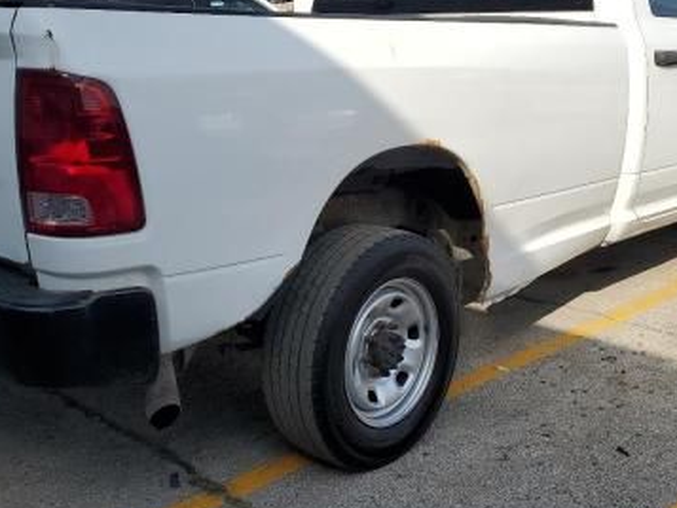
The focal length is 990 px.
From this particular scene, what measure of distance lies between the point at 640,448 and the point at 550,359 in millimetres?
910

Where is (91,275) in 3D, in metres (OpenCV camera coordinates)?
(-0.63, 0.06, 2.51)

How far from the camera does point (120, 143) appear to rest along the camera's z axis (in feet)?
7.98

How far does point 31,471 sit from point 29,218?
1.28 meters

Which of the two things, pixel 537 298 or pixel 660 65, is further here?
pixel 537 298

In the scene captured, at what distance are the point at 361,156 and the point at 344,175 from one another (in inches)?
3.4

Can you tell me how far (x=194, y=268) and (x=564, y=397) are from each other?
6.38 ft

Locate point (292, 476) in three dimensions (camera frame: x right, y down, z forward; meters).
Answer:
(-0.16, 0.76, 3.40)

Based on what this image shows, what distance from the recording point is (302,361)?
119 inches

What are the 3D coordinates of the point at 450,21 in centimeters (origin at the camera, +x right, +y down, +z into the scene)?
(39, -81, 343)

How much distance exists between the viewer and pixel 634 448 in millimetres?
3574

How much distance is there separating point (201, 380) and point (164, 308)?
1.62 metres

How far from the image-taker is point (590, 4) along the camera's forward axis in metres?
4.38

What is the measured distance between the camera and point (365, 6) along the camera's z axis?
5.06m

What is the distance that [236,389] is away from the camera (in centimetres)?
411

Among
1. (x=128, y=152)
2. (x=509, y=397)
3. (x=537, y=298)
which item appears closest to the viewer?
(x=128, y=152)

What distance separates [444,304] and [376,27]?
0.99m

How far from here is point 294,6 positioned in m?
5.56

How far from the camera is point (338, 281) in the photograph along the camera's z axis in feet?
9.89

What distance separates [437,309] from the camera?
11.4ft

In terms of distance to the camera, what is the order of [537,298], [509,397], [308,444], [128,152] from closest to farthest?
[128,152], [308,444], [509,397], [537,298]

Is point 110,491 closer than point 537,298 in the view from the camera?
Yes

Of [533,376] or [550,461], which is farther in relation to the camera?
[533,376]
